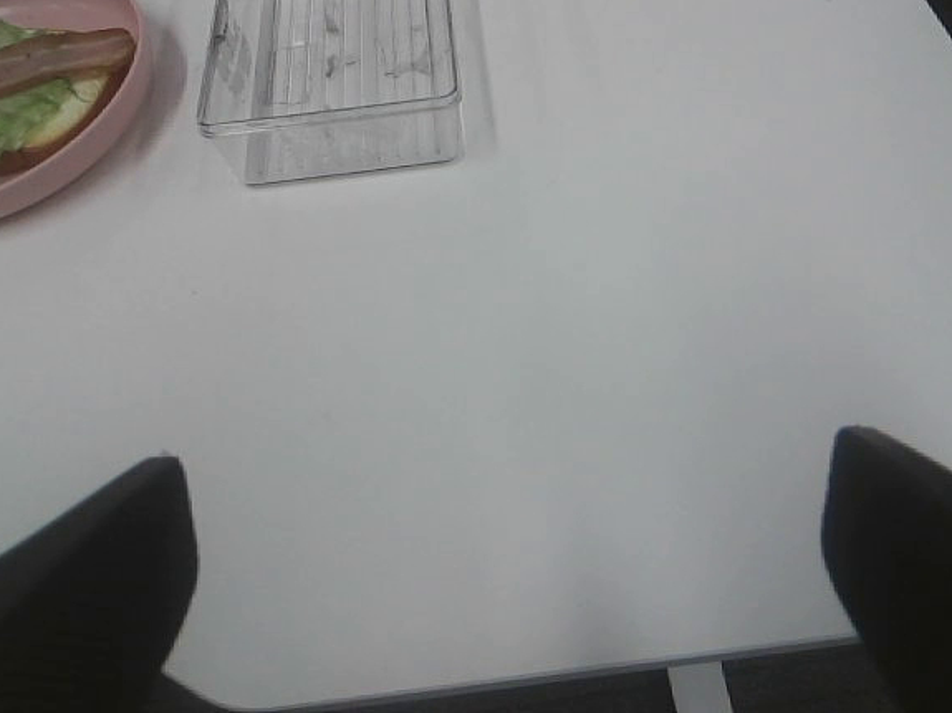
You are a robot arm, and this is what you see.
In the wrist view, how should the gripper be shifted to sit in line with the plate near [129, 85]? Give it in inches. Just the number. Use signs: + is right and down.
-7.5, -0.5

how far ahead along the gripper direction is the plate near [129, 85]
Give it in inches. Just the number.
14.5

